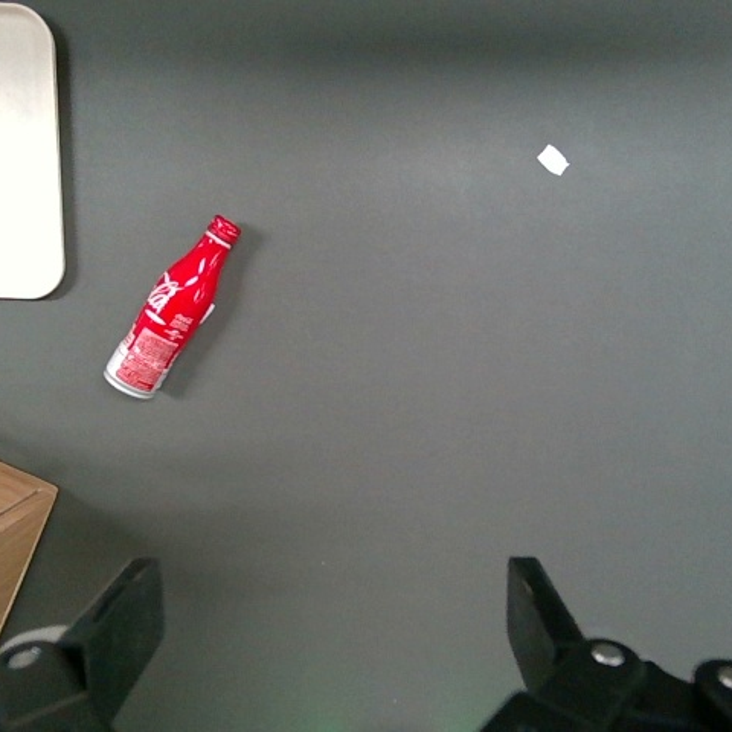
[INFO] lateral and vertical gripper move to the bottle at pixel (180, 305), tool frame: Left: 16 cm, up: 6 cm.
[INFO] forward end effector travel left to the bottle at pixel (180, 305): 38 cm.
